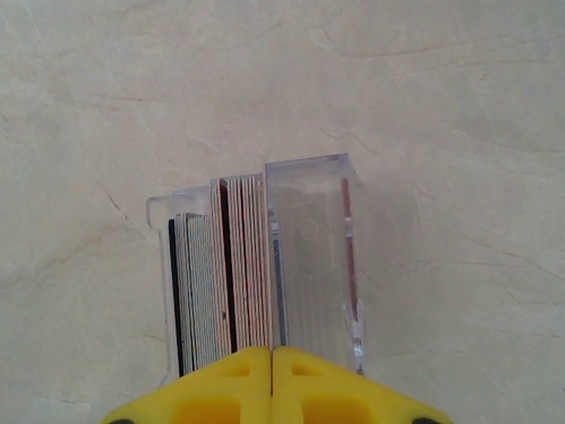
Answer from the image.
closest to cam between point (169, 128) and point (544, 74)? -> point (544, 74)
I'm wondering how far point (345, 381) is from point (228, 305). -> approximately 7.1 cm
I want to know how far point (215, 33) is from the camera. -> approximately 22.9 cm
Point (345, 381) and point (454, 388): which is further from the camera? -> point (454, 388)
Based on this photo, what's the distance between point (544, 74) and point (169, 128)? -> approximately 17.9 cm
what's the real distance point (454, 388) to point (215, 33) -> approximately 20.7 cm
